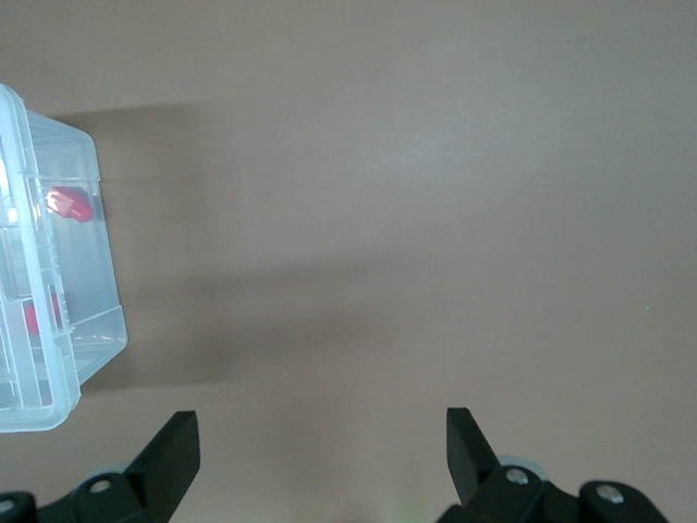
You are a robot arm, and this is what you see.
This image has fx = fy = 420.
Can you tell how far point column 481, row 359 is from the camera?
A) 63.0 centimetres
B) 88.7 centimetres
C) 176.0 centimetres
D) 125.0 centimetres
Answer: A)
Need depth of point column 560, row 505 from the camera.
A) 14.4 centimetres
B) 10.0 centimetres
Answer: B)
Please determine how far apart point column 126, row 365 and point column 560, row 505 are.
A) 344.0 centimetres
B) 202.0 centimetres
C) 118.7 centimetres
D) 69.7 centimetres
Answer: D)
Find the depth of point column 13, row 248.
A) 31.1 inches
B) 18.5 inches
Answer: B)
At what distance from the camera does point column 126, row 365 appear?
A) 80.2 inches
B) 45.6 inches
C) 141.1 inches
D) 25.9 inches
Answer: D)
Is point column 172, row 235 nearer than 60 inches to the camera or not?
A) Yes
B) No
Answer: A)
